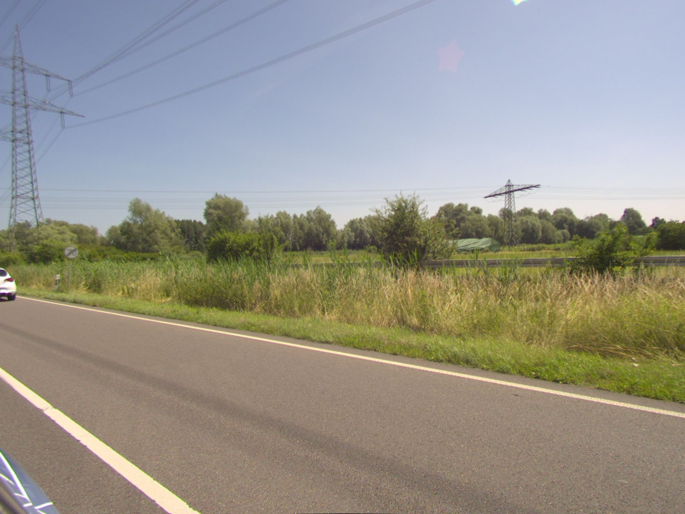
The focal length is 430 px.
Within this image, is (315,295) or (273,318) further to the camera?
(315,295)

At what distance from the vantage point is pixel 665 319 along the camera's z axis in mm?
6195

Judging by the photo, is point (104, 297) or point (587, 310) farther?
point (104, 297)

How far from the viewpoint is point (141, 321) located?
1120cm

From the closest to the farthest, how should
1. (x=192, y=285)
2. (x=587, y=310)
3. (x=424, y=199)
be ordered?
(x=587, y=310), (x=192, y=285), (x=424, y=199)

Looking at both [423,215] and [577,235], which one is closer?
[577,235]

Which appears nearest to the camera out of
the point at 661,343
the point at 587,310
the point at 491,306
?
the point at 661,343

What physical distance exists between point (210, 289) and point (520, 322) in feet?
31.5

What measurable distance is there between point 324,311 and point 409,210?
948cm

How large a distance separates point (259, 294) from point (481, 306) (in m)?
6.57

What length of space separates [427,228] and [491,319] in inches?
420

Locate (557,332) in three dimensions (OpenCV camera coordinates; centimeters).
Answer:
(364, 123, 717)

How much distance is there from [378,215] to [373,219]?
31cm

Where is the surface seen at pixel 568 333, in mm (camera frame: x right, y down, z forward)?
(3637, 1202, 6823)

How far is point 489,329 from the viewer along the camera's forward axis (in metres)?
7.97

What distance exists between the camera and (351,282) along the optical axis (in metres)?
12.0

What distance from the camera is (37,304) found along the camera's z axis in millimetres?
17317

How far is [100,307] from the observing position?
1548 cm

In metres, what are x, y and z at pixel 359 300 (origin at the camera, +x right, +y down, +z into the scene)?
(0.41, 1.01, 10.26)

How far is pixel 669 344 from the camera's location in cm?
604

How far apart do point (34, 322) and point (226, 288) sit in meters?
5.01

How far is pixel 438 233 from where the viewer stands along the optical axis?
2000cm

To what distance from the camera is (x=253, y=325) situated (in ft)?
31.5
